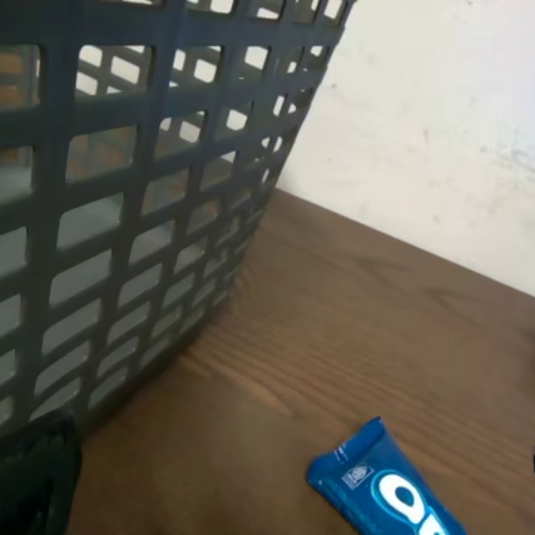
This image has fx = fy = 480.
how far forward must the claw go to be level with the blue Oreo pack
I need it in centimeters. approximately 12.2 cm
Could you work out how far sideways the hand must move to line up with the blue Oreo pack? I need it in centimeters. 3.5 cm to the right
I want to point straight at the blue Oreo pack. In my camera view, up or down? down
